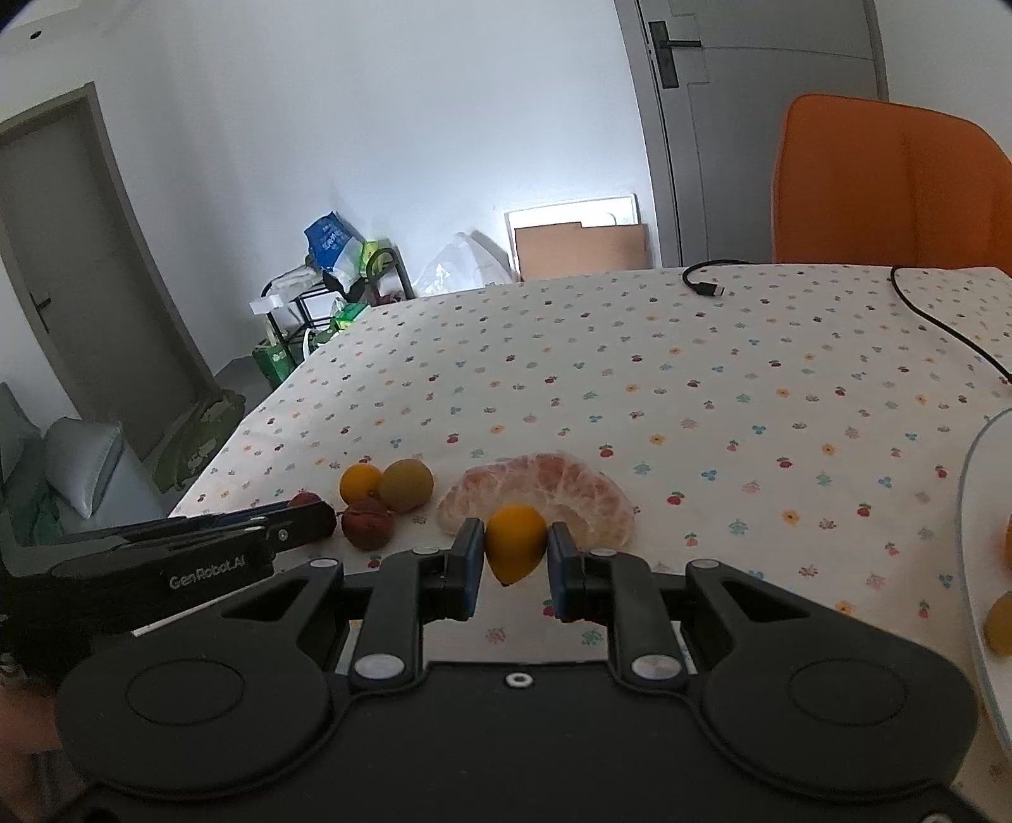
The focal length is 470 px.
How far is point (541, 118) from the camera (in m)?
1.332
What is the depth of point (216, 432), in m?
1.949
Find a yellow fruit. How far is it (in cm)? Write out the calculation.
Pixel: (515, 542)
Edges: (516, 504), (516, 582)
Size in the image = 582 − 504 = 78 px
Physical size ≈ 2.3 cm
Distance = focal length × physical size / size in the image = 470 × 2.3 / 78 = 13.9 cm
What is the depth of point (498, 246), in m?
1.654
